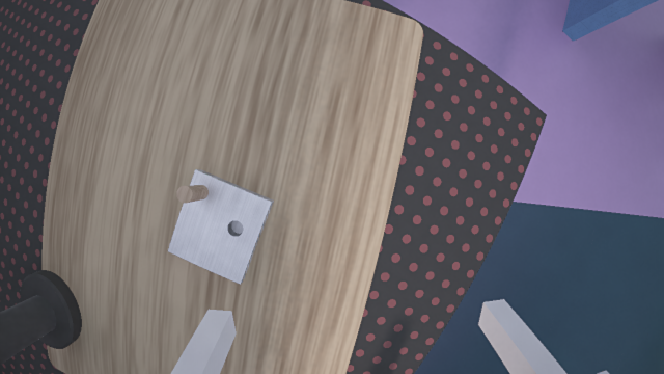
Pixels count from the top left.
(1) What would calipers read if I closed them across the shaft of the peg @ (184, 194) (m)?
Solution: 0.012
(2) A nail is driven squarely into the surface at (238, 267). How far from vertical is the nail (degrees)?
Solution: 0
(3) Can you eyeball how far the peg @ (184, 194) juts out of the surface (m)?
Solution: 0.040
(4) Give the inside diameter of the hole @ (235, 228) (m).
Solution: 0.013
